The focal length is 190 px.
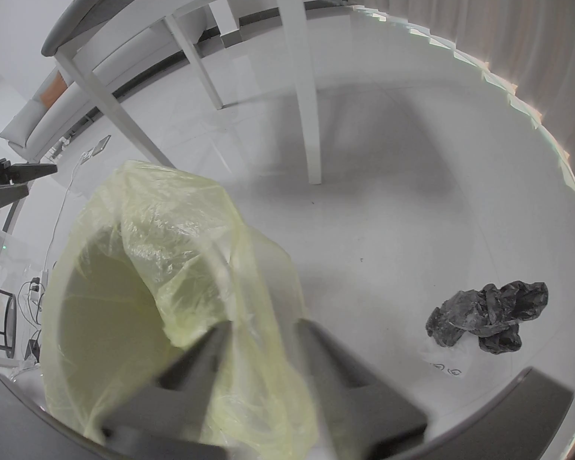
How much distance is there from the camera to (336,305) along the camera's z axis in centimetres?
30.7

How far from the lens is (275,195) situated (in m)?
0.410

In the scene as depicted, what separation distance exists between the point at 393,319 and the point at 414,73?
2.720 feet

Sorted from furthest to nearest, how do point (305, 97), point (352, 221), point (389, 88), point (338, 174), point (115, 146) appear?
point (115, 146) → point (389, 88) → point (338, 174) → point (352, 221) → point (305, 97)

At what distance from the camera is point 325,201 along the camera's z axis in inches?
15.12

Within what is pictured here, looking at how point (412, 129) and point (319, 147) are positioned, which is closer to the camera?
point (319, 147)

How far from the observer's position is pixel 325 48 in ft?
2.307

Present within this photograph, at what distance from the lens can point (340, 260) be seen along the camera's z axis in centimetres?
33.6

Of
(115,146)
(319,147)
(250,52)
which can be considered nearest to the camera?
(319,147)

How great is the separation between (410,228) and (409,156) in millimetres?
182

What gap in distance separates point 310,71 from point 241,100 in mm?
524

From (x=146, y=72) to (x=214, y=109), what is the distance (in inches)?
52.18

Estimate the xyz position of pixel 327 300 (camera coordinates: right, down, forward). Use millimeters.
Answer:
(67, 116, 313)

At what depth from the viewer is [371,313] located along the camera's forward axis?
0.961 ft

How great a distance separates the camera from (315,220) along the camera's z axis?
372mm

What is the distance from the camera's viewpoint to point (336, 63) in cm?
61.9

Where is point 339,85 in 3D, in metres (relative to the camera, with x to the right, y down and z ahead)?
(0.186, -0.473, 0.544)

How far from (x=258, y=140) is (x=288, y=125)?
0.092 metres

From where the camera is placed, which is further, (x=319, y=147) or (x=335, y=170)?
(x=335, y=170)

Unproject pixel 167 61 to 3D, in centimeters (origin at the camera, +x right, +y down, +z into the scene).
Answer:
(-93.3, -137.8, 105.4)

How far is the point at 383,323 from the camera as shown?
0.929 feet

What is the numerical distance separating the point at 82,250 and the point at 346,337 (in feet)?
1.162

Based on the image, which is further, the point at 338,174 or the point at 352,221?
the point at 338,174
